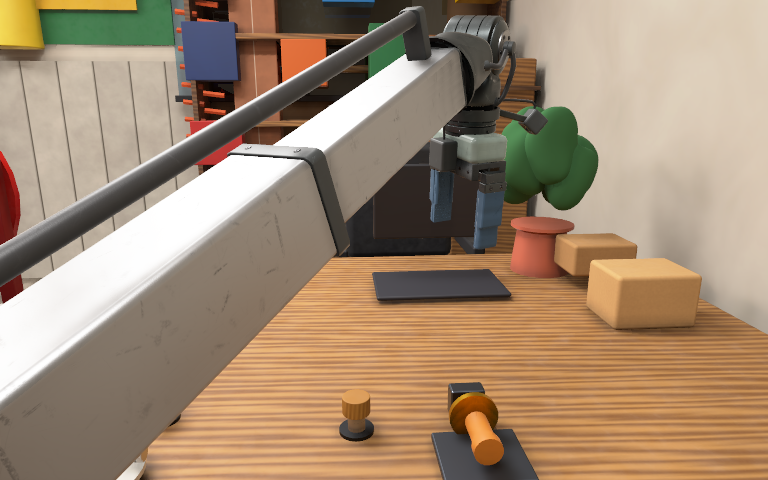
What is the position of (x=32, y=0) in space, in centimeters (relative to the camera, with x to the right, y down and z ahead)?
(-211.3, -144.0, 320.2)

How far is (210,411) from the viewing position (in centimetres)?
90.8

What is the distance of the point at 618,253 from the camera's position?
145.3 cm

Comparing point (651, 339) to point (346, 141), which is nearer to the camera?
point (346, 141)

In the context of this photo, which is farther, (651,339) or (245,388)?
(651,339)

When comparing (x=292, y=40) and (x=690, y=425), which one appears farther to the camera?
(x=292, y=40)

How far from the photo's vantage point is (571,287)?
1515mm

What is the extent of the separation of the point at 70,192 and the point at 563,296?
3.35 metres

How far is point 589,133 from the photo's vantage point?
2.18m

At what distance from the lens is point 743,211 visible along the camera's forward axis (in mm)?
1352

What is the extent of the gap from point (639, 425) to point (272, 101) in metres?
0.81

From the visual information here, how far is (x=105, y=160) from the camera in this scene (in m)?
3.51

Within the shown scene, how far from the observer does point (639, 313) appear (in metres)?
1.22

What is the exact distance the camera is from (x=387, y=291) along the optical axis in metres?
1.43

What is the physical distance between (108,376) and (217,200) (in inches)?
4.58

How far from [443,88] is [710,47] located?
4.372ft

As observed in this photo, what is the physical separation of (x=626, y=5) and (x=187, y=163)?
2009 mm

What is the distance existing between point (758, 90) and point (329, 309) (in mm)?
1182

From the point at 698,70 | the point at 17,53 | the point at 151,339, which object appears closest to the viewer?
the point at 151,339

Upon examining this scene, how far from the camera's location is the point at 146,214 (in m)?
0.32

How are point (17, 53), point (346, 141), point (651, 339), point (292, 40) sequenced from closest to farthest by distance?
point (346, 141) < point (651, 339) < point (292, 40) < point (17, 53)

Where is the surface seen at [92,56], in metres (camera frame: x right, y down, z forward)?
(-1.845, -1.162, 3.372)

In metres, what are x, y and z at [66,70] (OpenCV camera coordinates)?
(-2.001, -1.068, 3.357)
